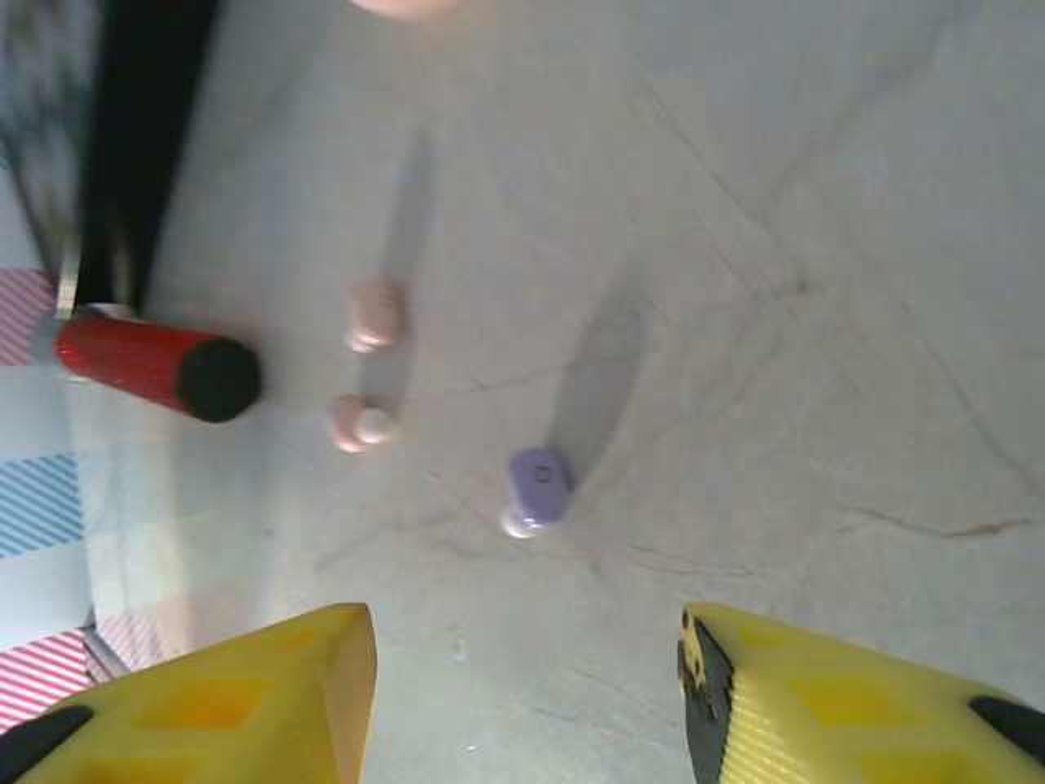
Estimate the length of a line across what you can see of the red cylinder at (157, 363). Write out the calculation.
Real size ~ 3.6 cm
Opposite edges: (145, 399), (171, 327)
Apparent size = sqrt((171 - 145)**2 + (399 - 327)**2) = 77 px
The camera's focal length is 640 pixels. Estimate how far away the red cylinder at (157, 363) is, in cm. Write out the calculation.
Depth = focal length * real size / apparent size = 640 * 3.6 / 77 = 29.9 cm
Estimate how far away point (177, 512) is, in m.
0.396
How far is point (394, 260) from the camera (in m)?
0.217
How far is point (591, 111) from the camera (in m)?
0.157
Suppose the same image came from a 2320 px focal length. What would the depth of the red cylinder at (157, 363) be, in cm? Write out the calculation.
Depth = focal length * real size / apparent size = 2320 * 3.6 / 77 = 108.5 cm
